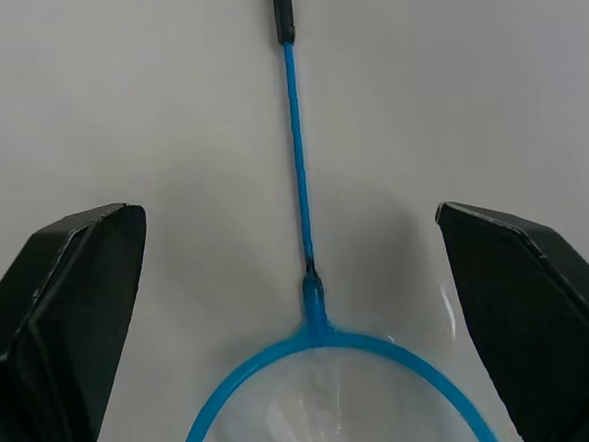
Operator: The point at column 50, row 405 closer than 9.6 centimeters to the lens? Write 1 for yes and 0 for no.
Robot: 1
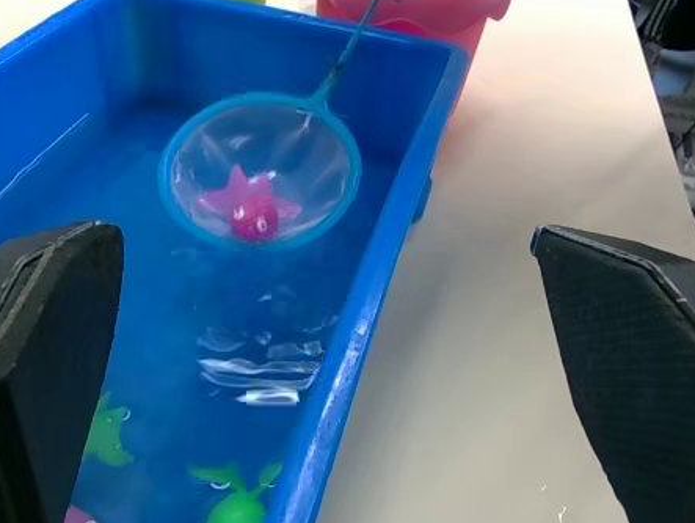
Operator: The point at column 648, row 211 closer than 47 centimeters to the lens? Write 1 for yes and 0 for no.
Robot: 1
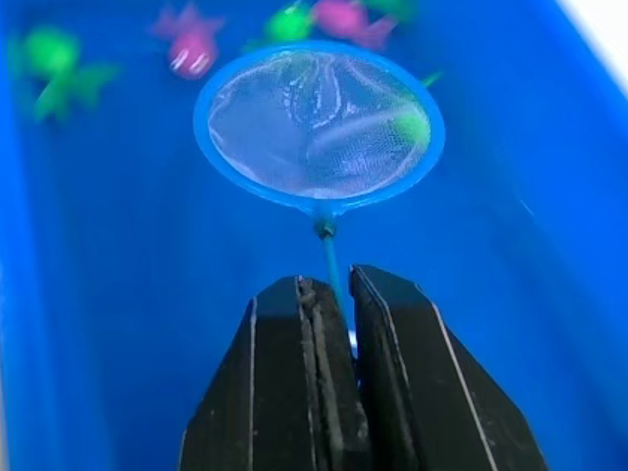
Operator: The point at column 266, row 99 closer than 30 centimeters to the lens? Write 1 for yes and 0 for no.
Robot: 1
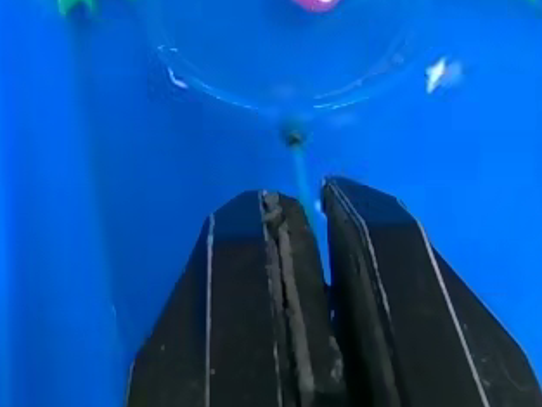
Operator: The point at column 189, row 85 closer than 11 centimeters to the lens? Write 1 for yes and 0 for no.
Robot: 0
